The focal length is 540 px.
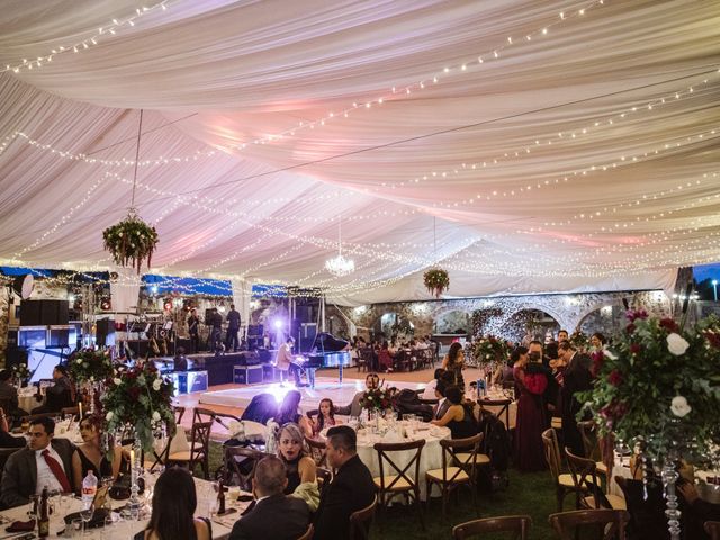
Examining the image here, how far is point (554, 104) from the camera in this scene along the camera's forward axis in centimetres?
407

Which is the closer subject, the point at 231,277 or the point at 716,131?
the point at 716,131

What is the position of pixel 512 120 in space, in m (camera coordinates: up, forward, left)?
(1.21, 4.36, -1.23)

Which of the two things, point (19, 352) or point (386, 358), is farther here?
point (386, 358)

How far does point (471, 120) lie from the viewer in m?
4.43

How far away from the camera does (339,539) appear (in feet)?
10.3

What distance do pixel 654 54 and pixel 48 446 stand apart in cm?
506

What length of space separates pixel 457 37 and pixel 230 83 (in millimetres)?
1706

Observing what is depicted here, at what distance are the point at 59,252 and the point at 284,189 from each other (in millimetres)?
5933

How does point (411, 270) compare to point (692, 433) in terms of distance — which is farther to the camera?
point (411, 270)

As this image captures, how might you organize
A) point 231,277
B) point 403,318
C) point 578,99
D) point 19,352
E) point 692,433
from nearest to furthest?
point 692,433
point 578,99
point 19,352
point 231,277
point 403,318

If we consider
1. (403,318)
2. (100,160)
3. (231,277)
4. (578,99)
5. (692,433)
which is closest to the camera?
(692,433)

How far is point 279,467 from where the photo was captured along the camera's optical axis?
2.86 m

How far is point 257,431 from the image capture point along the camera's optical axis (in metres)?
5.89

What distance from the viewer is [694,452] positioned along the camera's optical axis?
2564 mm

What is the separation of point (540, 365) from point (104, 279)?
12.9 m

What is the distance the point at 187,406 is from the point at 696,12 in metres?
11.0

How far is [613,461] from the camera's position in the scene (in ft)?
14.4

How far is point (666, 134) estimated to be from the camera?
4512 millimetres

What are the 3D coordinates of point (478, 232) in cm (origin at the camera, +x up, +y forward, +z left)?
(83, 1190, -263)

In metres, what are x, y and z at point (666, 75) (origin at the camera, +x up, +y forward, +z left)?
(1.31, 3.63, -2.07)

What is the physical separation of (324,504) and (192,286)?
15.3 m

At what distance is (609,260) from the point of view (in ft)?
42.3
